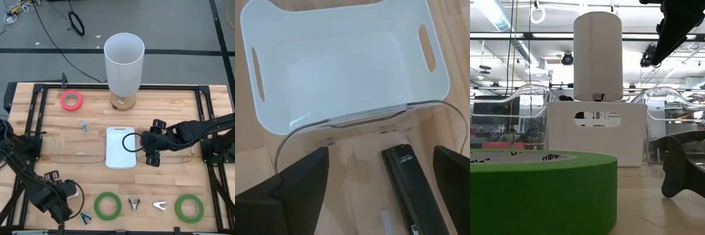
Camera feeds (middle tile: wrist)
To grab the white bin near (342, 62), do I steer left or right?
Left.
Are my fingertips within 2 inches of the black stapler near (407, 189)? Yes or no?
No.
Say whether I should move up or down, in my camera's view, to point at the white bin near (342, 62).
Up.
